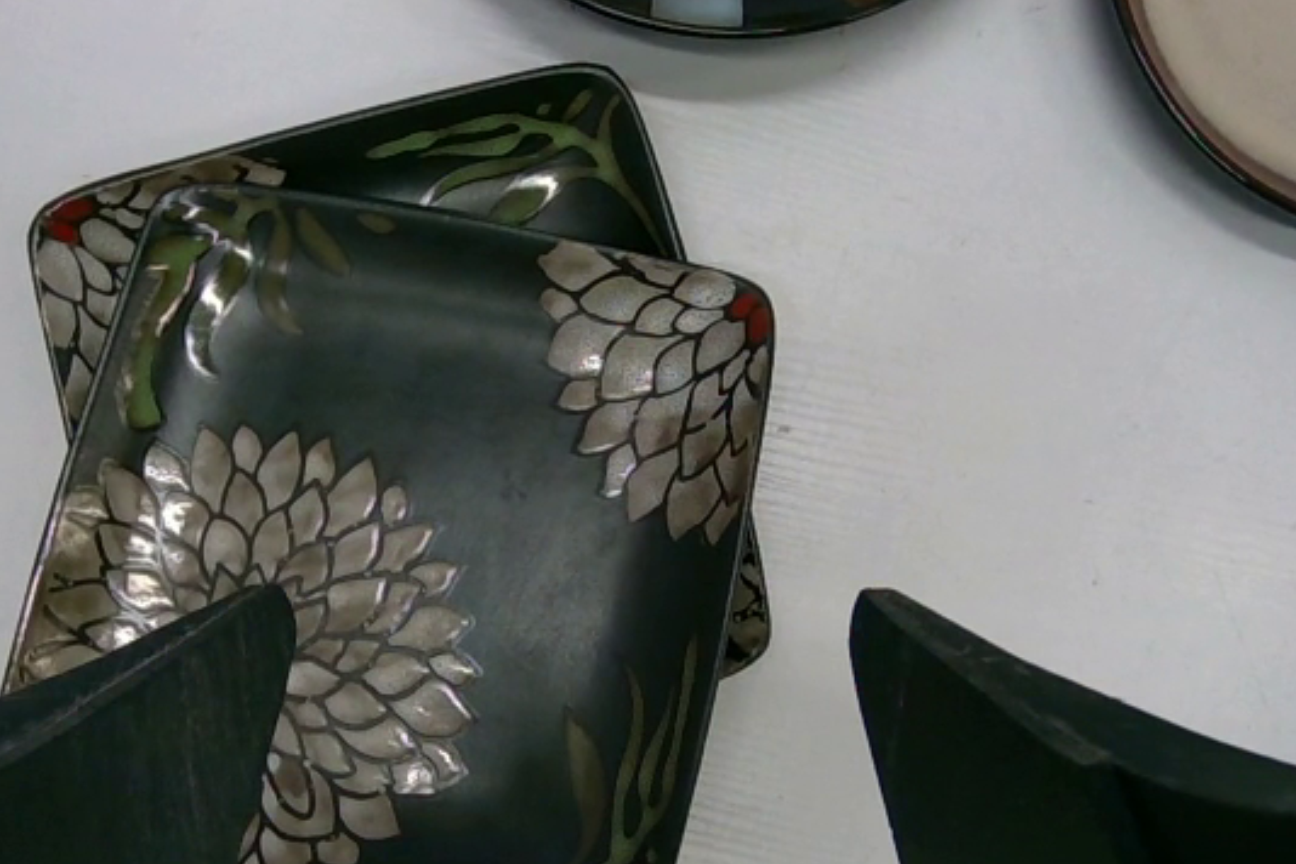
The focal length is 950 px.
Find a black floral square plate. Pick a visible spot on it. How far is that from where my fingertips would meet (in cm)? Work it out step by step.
Where the fingertips would meet: pixel (571, 606), depth ≈ 14.9 cm
Black floral square plate: pixel (467, 433), depth ≈ 28.3 cm
Forward = object depth - fingertip depth = 28.3 - 14.9 = 13.4 cm
Right of the fingertips ≈ -3.6 cm
Down from the fingertips ≈ -3.6 cm
Distance = √(forward² + right² + down²) = √(13.4² + (-3.6)² + (-3.6)²) = 14.3 cm
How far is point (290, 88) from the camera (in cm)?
31.3
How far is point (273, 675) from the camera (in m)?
0.142
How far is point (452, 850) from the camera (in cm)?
25.6
